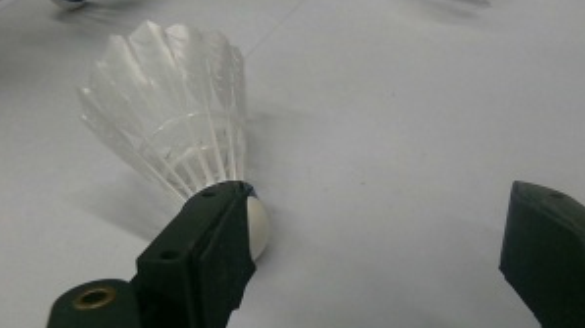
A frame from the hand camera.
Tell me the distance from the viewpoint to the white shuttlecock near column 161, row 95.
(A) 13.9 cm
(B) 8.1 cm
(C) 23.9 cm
(A) 13.9 cm
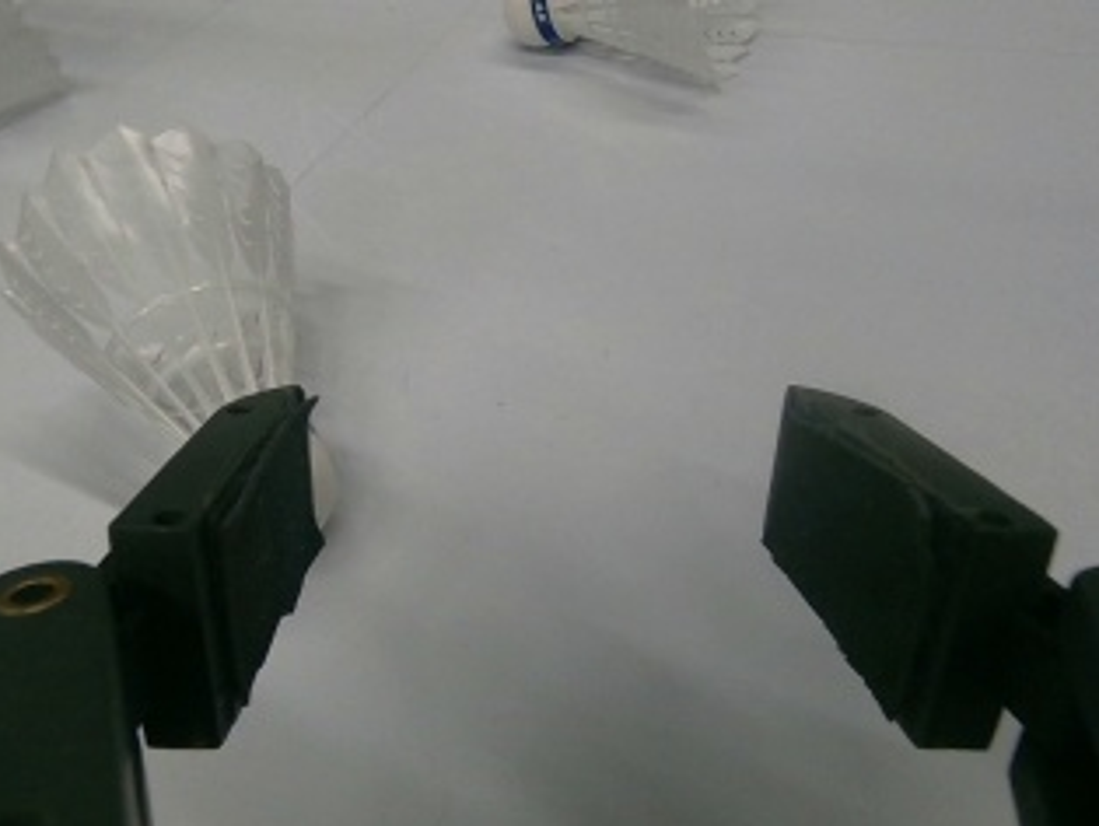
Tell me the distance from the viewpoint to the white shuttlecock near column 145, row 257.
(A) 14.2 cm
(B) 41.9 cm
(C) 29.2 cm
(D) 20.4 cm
(A) 14.2 cm
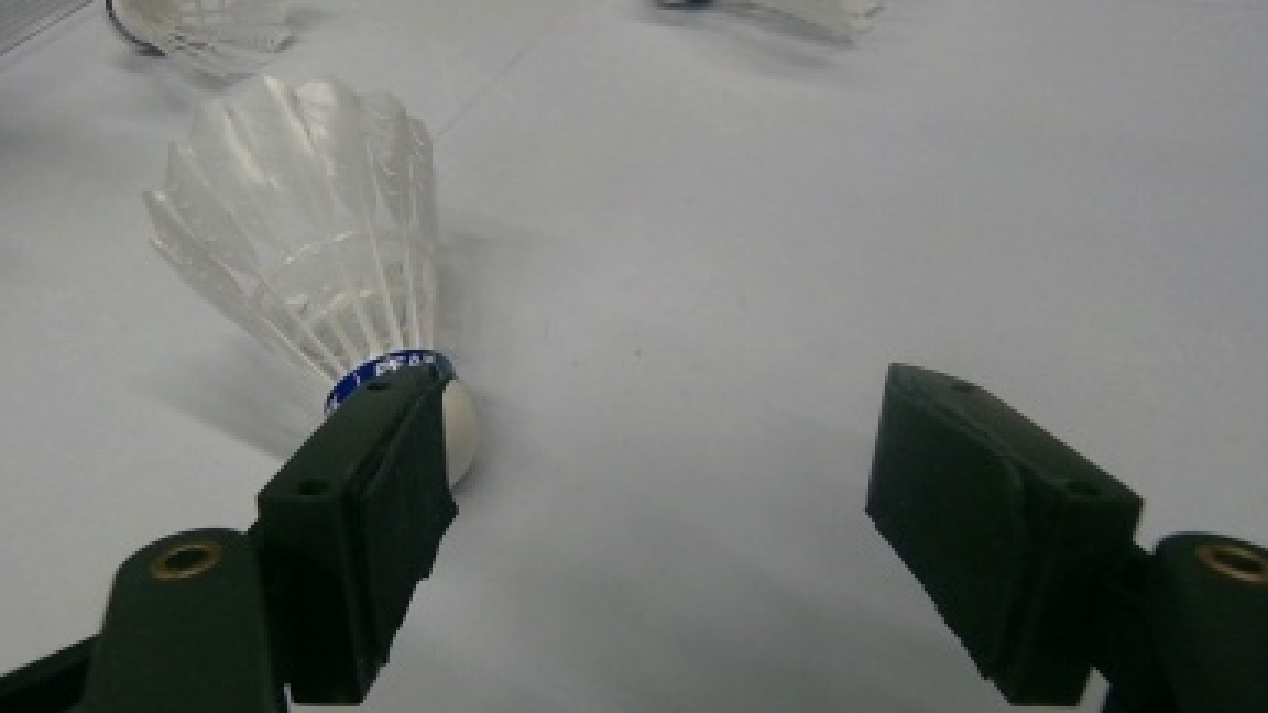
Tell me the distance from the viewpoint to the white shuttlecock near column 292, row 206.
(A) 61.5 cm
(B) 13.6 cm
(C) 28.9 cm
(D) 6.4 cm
(B) 13.6 cm
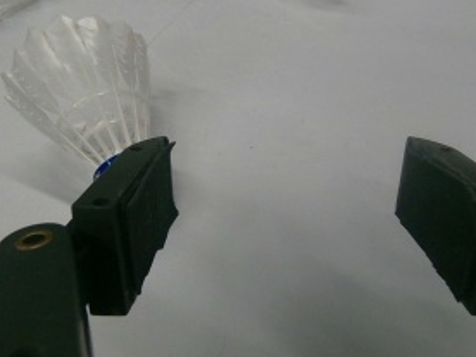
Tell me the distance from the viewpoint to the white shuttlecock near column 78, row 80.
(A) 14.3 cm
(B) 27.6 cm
(A) 14.3 cm
